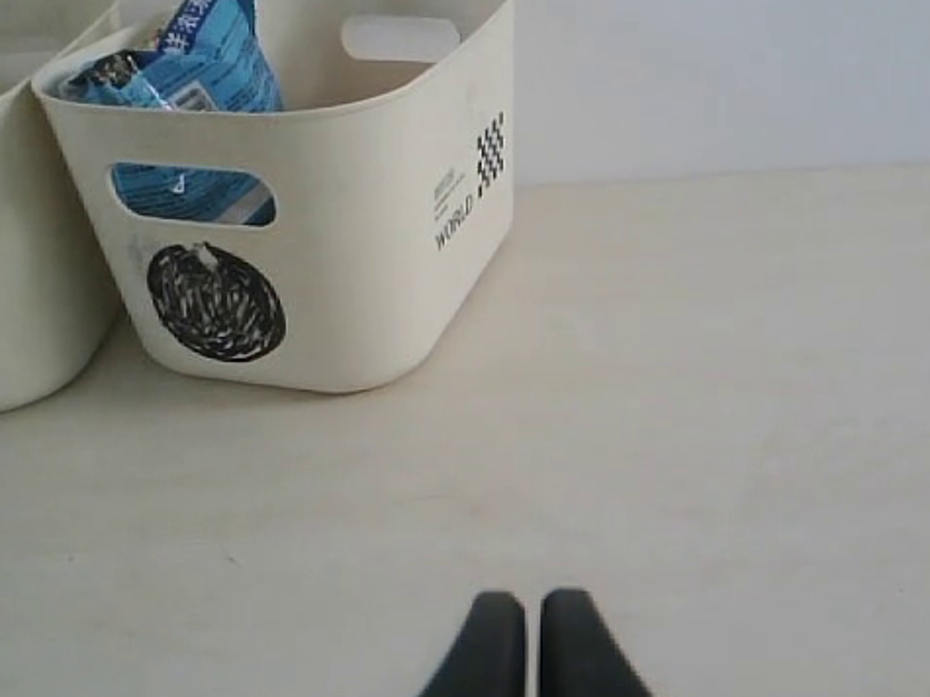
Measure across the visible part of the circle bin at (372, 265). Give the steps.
Actual span ≈ 23.9 cm
Edges: (75, 182), (511, 182)
Apparent span = 511 - 75 = 436 px
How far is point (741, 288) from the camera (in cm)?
54.7
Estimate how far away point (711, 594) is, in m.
0.359
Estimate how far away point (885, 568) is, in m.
0.365
